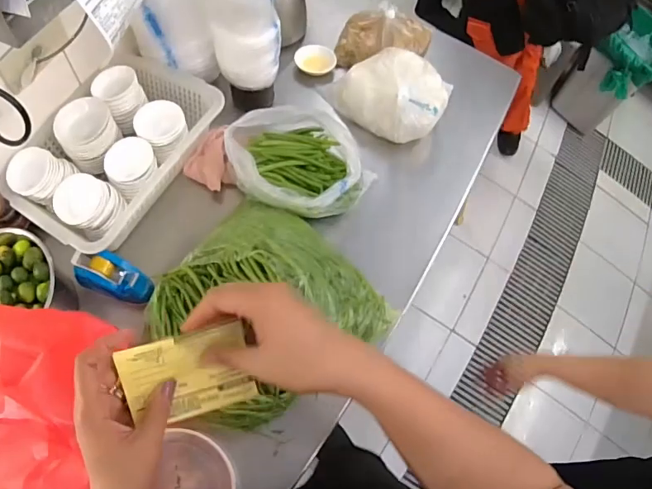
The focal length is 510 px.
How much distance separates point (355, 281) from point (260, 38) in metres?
0.354

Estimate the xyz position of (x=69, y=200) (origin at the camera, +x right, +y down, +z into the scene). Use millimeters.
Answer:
(-352, -69, 643)

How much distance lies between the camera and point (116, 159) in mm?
682

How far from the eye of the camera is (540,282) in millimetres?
1784

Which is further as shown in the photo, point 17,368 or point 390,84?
point 390,84

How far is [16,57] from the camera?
1.836ft

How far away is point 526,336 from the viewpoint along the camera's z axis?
1.688m

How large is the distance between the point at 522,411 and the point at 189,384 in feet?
4.785

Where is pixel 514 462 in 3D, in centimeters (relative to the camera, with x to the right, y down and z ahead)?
(16.6, 17.4, 37.9)

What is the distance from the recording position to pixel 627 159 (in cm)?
209.3

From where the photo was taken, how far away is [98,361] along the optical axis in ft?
1.196

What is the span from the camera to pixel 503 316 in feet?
5.635

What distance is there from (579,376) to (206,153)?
627 millimetres

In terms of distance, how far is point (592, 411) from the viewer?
1.522 metres

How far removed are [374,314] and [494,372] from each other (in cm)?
30.6

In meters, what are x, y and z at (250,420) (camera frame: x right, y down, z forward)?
(-0.088, 0.212, 0.584)

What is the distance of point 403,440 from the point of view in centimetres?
38.0

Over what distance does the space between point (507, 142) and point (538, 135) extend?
225 millimetres

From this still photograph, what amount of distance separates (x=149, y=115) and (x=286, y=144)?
0.208 m
